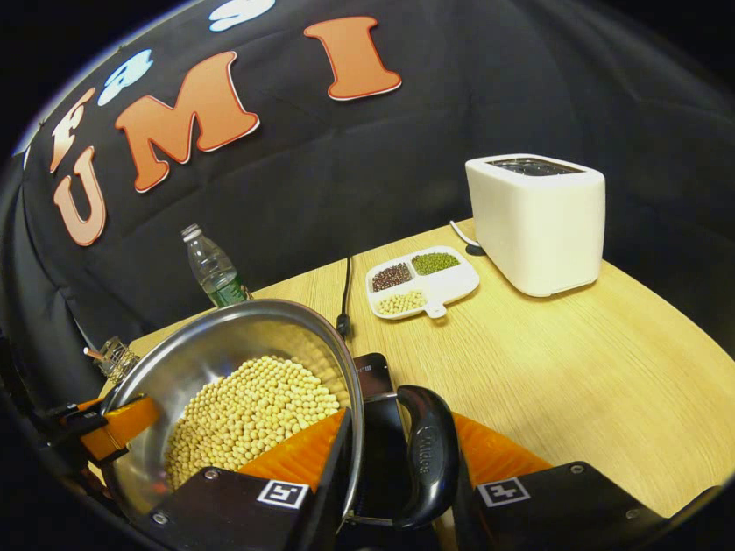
### Next: depth of the point at (x=380, y=193) minus depth of the point at (x=478, y=399). No need to be exact.
Relative to the camera, the point at (x=380, y=193) is deeper than the point at (x=478, y=399) by 39 cm.

### If I'm looking through this camera, how far away is the point at (x=614, y=243)? No need to be exact.
The point at (x=614, y=243) lies at roughly 55 cm from the camera.

### which is deeper the point at (x=621, y=258) or the point at (x=343, y=335)
Ranking the point at (x=621, y=258) and the point at (x=343, y=335) by depth, the farther comes out as the point at (x=621, y=258).

### Determine whether the point at (x=529, y=313) is located at a distance greater than 20 cm from the camera.
yes

### Estimate, in the real 3D scene, the distance from the point at (x=529, y=313) to the point at (x=621, y=258). No need to be exact.
The direct distance between the point at (x=529, y=313) and the point at (x=621, y=258) works out to 62 cm.

